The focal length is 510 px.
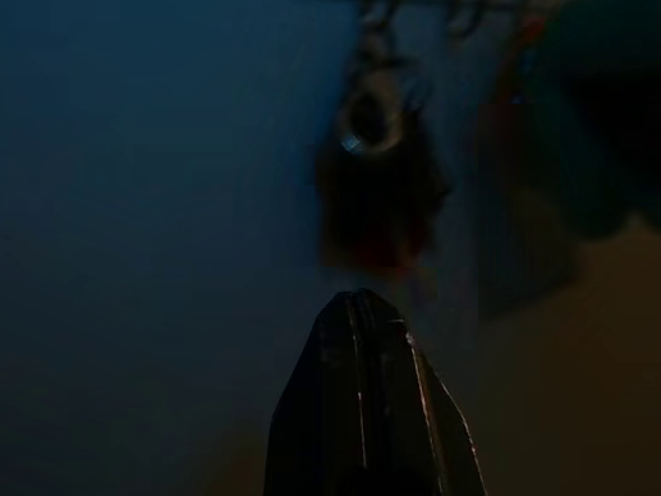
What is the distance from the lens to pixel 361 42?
0.164 m

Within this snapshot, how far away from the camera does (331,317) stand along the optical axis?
0.095 m

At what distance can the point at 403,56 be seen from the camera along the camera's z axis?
6.79 inches

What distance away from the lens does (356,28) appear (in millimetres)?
163

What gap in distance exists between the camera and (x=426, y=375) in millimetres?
80

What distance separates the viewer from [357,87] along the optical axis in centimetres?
15.9

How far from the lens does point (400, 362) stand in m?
0.081
